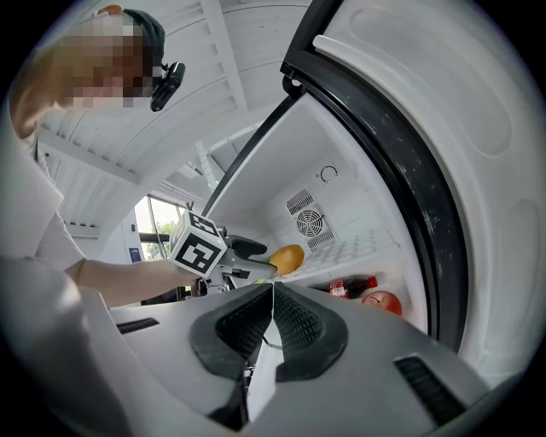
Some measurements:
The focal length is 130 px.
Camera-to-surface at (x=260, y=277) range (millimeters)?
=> 239
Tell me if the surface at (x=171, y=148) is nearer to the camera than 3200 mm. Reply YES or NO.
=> YES.
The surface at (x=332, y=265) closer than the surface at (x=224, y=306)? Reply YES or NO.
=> NO.
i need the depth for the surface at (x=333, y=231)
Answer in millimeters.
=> 342
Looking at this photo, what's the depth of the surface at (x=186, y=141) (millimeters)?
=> 1387
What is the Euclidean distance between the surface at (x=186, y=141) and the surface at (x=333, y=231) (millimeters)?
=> 2011
